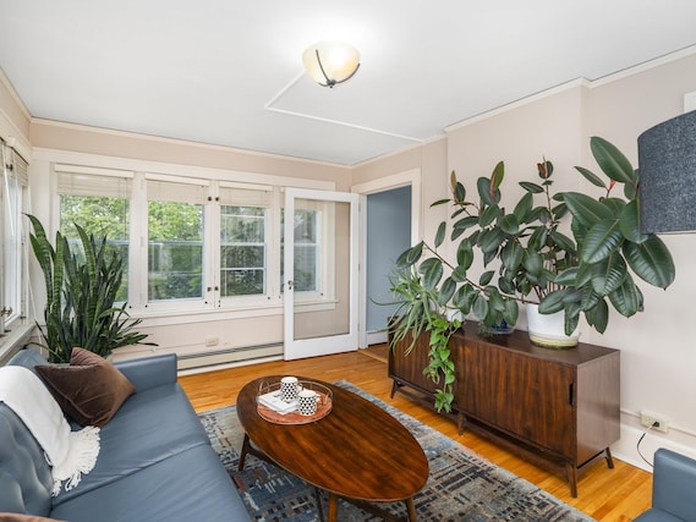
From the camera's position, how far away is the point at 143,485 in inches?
56.3

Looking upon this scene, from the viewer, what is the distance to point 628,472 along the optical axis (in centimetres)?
233

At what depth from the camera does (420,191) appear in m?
3.94

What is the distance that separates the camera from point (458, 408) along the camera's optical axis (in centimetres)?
276

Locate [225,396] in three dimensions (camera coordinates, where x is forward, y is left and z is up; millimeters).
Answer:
(3324, 1127, -1247)

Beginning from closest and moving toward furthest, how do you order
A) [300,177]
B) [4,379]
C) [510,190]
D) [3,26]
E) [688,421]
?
1. [4,379]
2. [3,26]
3. [688,421]
4. [510,190]
5. [300,177]

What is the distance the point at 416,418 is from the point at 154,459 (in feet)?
6.53

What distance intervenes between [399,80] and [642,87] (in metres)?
1.53

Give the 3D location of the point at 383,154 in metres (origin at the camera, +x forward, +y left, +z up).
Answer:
(4.42, -0.42, 1.27)

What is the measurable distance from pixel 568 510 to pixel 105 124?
446cm

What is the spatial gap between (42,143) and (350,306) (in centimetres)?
364

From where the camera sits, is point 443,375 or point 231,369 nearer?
point 443,375

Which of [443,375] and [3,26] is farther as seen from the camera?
[443,375]

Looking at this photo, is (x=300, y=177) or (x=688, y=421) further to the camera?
(x=300, y=177)

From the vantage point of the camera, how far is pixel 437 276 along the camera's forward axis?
9.07 feet

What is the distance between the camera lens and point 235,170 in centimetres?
412

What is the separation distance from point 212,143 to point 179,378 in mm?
2522

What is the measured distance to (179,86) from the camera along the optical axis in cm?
258

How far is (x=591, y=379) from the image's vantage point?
220cm

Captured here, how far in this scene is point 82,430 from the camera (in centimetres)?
180

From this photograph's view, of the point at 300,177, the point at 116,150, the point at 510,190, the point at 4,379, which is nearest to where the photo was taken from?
the point at 4,379

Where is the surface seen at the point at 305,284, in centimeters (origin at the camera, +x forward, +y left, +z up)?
(463, 55, -29)

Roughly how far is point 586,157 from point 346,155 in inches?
102
